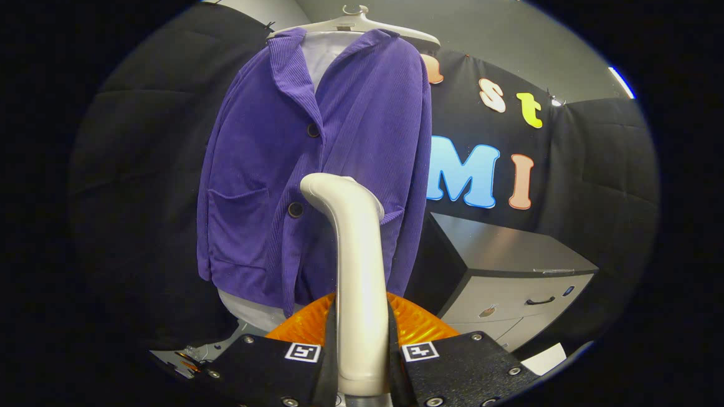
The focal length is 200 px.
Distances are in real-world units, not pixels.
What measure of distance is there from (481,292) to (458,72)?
1.069m

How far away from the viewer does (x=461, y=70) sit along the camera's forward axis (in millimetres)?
726

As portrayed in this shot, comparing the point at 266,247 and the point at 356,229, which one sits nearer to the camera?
the point at 356,229

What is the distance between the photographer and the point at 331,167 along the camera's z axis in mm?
256

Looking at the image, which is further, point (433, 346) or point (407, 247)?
point (407, 247)

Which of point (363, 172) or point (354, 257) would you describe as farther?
point (363, 172)

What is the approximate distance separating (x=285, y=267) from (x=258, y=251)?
0.274ft

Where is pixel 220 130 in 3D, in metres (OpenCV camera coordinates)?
(-0.249, -0.149, 0.276)

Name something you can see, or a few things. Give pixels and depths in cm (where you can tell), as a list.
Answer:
- purple corduroy jacket (317,161): 25.7 cm
- white hanger (354,23)
- white garment steamer (357,273): 11.0 cm

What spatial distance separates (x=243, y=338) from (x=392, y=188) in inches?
10.19

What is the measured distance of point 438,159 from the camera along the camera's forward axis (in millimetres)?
771

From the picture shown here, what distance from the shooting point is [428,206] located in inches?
30.91

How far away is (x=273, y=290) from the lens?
11.12 inches

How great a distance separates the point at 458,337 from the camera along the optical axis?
0.063m

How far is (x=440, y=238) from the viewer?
408 mm

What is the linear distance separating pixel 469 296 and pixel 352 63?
1.566 ft

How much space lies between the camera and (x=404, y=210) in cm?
28.7

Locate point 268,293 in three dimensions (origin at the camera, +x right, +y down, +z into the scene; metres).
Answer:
(-0.158, 0.174, 0.286)
